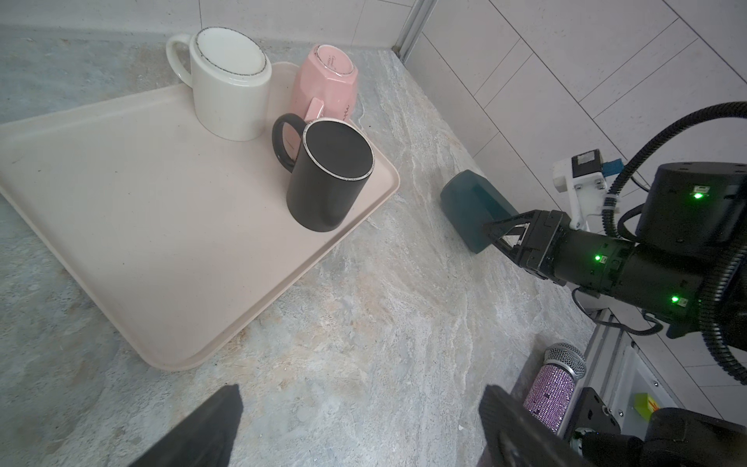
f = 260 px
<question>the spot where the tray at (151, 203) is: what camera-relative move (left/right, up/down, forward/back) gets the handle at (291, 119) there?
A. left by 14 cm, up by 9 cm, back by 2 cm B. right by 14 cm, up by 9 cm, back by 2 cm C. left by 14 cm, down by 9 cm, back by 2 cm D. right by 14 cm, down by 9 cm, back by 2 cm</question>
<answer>C.</answer>
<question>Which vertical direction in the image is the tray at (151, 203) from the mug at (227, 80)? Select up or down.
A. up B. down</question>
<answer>B.</answer>
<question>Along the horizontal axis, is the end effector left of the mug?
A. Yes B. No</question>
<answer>B.</answer>
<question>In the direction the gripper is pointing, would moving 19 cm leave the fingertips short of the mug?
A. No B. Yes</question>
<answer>B.</answer>
